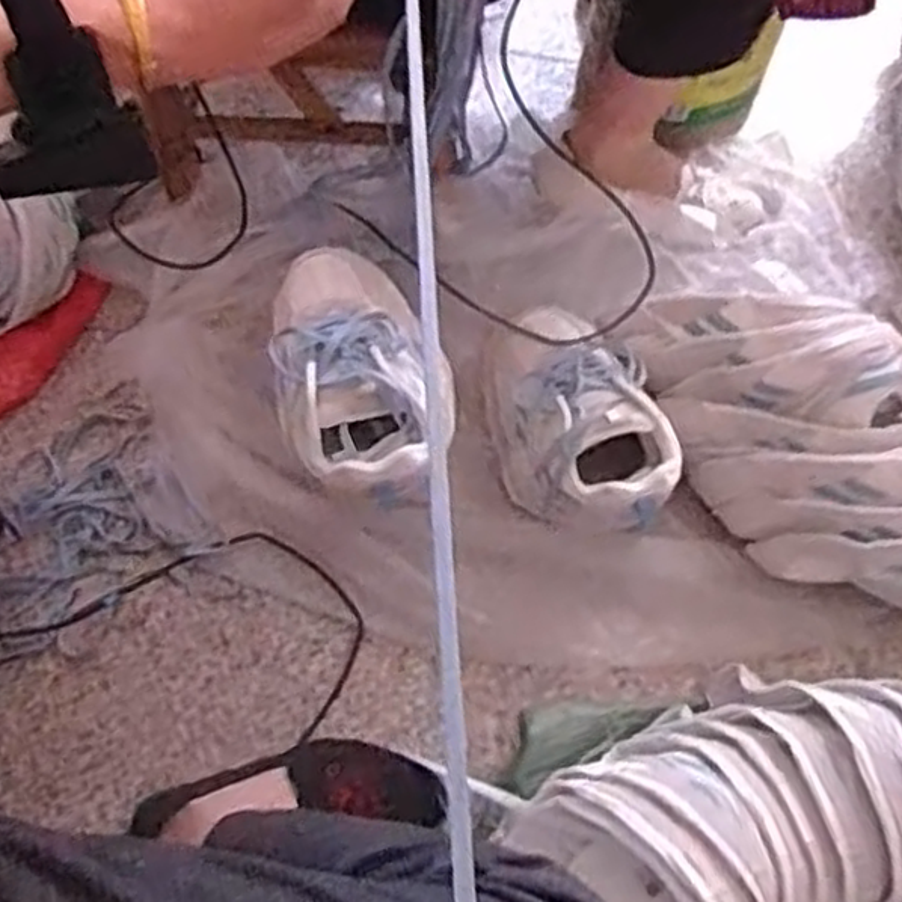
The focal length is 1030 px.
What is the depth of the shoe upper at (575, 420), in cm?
96.8
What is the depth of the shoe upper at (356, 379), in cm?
87.4
